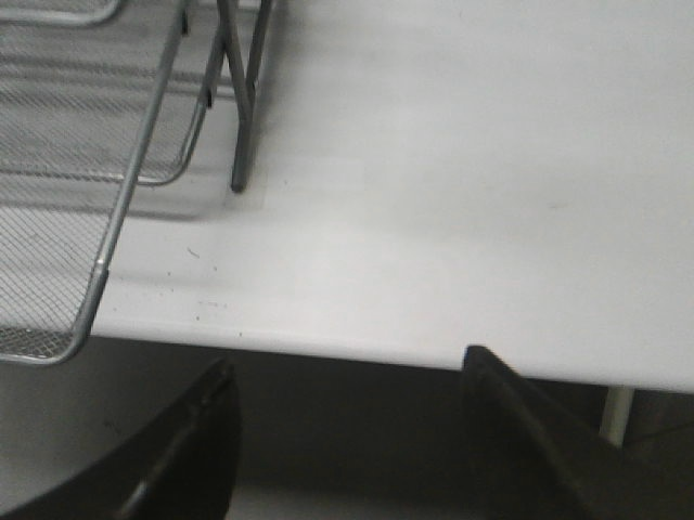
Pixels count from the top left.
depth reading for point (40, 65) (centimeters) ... 45.6
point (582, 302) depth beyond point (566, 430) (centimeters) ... 29.1
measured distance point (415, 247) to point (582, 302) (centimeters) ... 12.0
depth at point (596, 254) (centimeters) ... 38.6
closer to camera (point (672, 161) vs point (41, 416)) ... point (672, 161)
